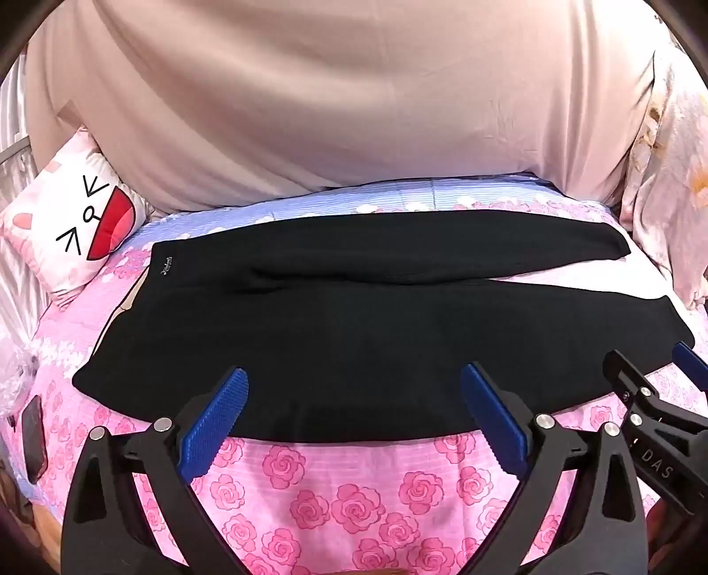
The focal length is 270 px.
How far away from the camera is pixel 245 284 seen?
0.309m

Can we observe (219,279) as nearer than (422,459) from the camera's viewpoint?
No

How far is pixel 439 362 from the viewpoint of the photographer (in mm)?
226

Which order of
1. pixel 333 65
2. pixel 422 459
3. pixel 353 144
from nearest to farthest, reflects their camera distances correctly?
pixel 422 459 → pixel 333 65 → pixel 353 144

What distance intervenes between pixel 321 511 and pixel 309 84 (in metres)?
0.489

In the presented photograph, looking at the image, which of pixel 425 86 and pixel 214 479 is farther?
pixel 425 86

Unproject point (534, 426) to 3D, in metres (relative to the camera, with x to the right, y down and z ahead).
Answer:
(0.055, 0.042, 0.061)

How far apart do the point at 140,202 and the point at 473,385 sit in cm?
75.6

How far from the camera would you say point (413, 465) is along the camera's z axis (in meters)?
0.169

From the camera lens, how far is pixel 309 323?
0.269 metres

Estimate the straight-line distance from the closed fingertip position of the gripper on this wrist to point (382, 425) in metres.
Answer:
0.099

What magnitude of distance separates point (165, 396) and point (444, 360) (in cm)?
27.5

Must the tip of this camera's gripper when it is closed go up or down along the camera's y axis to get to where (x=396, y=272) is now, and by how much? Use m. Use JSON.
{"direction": "up", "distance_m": 0.050}

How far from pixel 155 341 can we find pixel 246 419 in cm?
15.9

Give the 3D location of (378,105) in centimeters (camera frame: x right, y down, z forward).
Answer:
(4.0, -27.3, 34.5)

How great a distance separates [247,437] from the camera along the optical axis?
0.191 m

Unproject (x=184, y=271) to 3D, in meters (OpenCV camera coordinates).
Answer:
(-0.260, -0.023, 0.365)

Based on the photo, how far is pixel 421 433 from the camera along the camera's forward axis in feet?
0.604

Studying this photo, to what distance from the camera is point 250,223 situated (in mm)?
482

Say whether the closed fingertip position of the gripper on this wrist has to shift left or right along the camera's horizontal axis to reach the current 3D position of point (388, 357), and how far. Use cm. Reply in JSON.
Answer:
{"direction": "right", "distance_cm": 3.3}

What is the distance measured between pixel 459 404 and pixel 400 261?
0.535 feet

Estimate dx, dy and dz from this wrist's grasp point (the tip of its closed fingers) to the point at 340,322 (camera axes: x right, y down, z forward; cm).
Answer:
(-1.2, 0.0, 13.7)

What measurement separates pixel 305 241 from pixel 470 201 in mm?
316

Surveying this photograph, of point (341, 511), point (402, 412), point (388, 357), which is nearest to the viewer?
point (341, 511)

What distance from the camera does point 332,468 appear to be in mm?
172

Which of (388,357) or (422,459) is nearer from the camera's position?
(422,459)

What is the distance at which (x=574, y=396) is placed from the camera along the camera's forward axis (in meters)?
0.176
